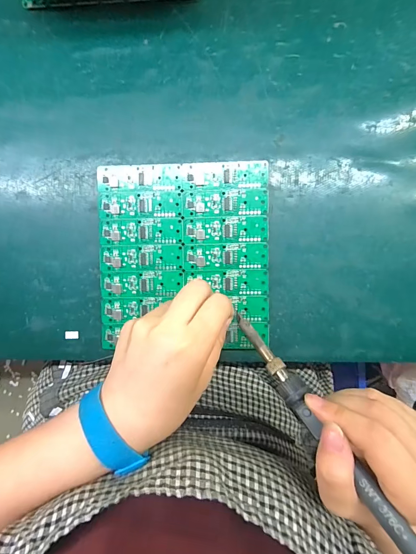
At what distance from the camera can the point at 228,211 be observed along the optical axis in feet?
0.82

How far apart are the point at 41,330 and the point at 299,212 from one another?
0.805 ft

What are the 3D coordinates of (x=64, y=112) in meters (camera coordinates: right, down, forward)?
(-0.123, -0.140, 0.256)

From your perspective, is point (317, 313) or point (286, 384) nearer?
point (286, 384)

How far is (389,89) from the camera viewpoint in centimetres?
26.0

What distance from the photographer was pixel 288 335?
0.876 feet

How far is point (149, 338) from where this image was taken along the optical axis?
192 millimetres

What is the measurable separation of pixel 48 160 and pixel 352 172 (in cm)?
25.7

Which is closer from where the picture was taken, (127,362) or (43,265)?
(127,362)

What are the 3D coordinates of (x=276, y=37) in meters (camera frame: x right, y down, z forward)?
(0.055, -0.197, 0.258)

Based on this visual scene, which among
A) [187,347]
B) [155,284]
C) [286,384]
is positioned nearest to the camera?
[187,347]

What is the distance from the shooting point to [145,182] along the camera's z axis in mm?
248

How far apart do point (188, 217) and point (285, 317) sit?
0.386ft

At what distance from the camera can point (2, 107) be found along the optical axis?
0.25 metres

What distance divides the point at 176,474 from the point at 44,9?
1.212 ft

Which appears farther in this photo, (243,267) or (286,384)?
(243,267)

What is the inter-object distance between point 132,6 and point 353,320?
1.050 feet

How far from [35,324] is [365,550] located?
29.0 centimetres

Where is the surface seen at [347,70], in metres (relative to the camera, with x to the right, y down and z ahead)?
(0.113, -0.169, 0.260)

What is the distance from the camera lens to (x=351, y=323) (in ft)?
0.87

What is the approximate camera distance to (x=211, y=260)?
252mm

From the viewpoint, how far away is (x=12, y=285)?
10.16 inches

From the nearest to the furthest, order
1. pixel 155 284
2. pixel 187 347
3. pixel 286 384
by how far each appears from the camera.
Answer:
1. pixel 187 347
2. pixel 286 384
3. pixel 155 284
